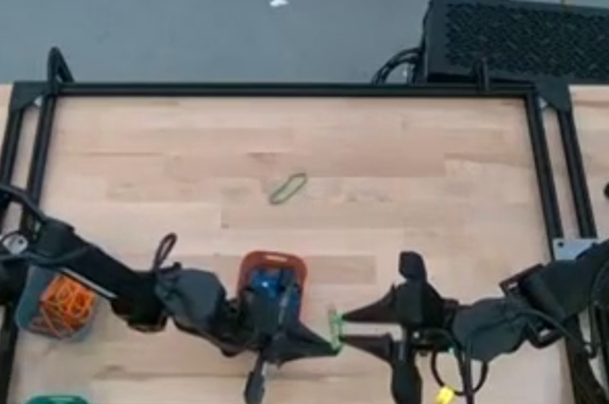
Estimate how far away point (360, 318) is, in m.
0.821
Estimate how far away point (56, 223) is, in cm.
71.2
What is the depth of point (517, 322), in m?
0.662
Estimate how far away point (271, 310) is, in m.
0.782
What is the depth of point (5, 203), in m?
0.703
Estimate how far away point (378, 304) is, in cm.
80.9
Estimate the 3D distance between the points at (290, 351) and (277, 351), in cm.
1.5
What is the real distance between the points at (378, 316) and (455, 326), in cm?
10.2
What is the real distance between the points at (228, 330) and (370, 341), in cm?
17.6
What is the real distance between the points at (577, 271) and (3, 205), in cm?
62.3
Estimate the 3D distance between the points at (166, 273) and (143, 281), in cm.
3.6
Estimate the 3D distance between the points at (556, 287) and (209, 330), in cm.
41.3
